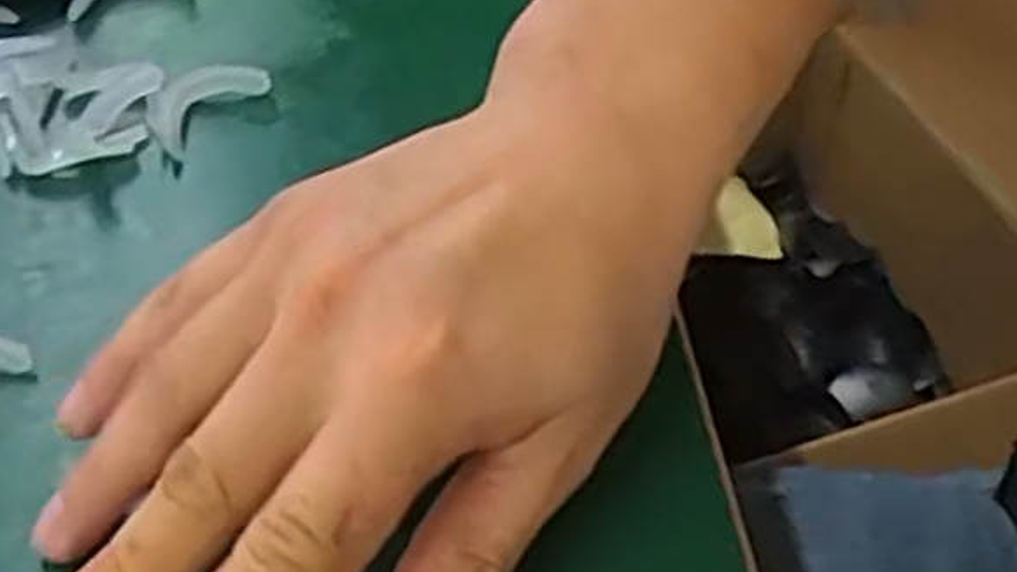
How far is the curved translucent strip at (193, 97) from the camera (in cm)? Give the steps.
Endpoints: (161, 151), (267, 71)
Physical size ≈ 4.4 cm
Size in pixels = √((267 − 161)² + (151 − 71)²) = 133 px
Focal length ≈ 1230 px
Distance = focal length × physical size ÷ size in pixels = 1230 × 4.4 ÷ 133 = 40.7 cm
